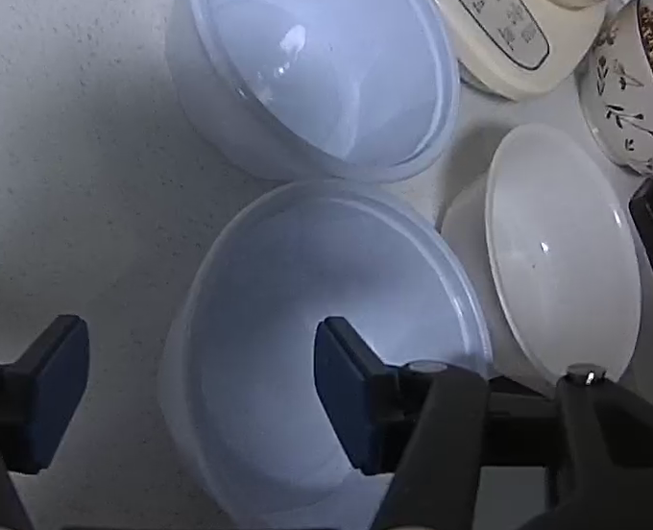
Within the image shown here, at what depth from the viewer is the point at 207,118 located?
241 mm

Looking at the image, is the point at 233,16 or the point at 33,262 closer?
the point at 33,262

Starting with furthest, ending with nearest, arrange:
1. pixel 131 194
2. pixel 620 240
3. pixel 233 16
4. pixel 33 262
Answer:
1. pixel 620 240
2. pixel 233 16
3. pixel 131 194
4. pixel 33 262

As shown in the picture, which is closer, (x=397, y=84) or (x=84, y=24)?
(x=84, y=24)

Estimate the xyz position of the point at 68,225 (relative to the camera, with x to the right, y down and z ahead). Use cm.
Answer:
(-8.1, -1.2, 21.6)

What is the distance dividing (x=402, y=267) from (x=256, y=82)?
9.3 cm

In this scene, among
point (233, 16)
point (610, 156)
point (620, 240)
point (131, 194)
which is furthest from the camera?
point (610, 156)

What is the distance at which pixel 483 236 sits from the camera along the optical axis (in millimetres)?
275

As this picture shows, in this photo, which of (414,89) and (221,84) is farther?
(414,89)

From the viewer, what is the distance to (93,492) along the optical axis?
20.3cm

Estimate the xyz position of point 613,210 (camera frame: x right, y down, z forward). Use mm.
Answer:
(143, -23, 337)

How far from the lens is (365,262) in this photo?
0.243 metres

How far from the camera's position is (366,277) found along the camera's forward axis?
0.245 m

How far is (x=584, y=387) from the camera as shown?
104mm

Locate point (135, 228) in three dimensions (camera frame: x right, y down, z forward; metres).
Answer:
(-0.062, -0.012, 0.231)

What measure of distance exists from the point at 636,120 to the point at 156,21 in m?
0.282

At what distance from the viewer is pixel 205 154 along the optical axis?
25.4 centimetres

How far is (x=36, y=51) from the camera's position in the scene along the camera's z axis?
0.723 ft

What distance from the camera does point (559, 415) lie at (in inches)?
3.88

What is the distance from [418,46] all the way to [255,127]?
0.323ft

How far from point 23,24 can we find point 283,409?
160mm

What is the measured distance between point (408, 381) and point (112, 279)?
0.135 m

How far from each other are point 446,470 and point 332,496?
171mm
